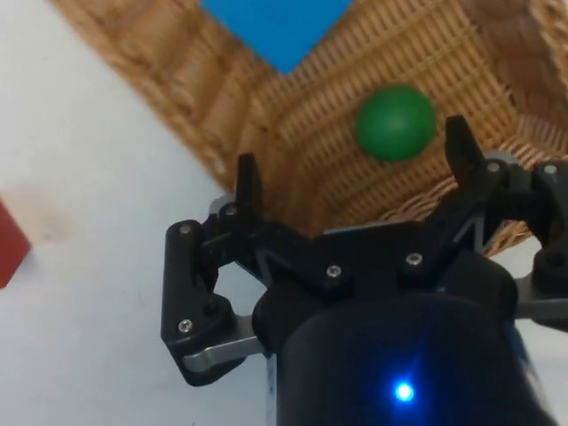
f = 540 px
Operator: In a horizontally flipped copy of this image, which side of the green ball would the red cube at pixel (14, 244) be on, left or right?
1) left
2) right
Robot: 2)
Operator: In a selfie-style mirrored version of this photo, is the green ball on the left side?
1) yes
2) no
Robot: 1)
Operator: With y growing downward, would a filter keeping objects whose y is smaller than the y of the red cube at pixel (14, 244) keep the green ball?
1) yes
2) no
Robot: 1)
